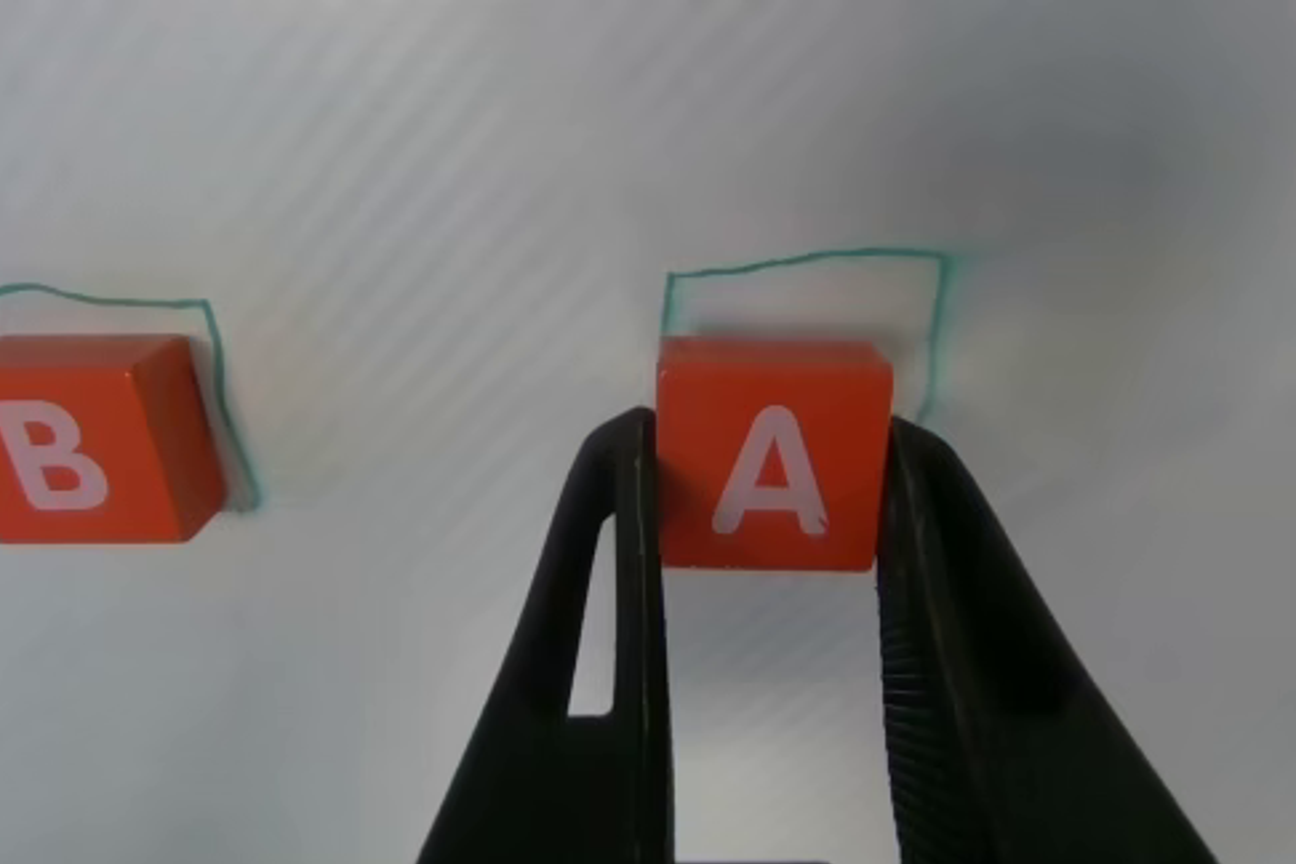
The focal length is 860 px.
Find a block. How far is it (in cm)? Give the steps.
Pixel: (70, 412)
Endpoints: (76, 337), (76, 542)
Span in the image = 542 - 337 = 205 px
Physical span: about 3.1 cm
Distance from the camera = focal length * physical span / span in the image = 860 * 3.1 / 205 = 13.0 cm
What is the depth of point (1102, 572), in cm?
15.4
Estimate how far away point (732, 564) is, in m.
0.119
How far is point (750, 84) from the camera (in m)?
0.118
